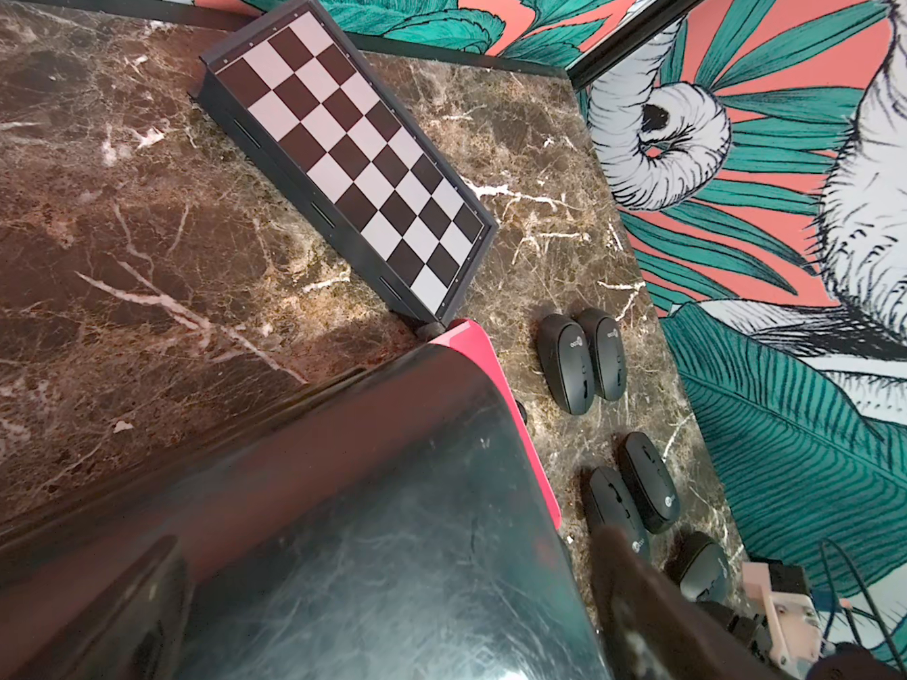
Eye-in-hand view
### 10 cm forward along the gripper axis — would that still leave it short of the black mouse at (563, 343)? (yes/no)
yes

### Is the gripper going to be short of the chessboard at (297, 75) even after moving 70 cm in the direction it points? (yes/no)
no

### In the gripper's frame of reference, is the chessboard at (297, 75) up or down from the jaws' axis, and how much?
7.6 cm up

### For alignment with the black mouse at (563, 343), is a rightward move of the end effector required? (yes/no)
yes

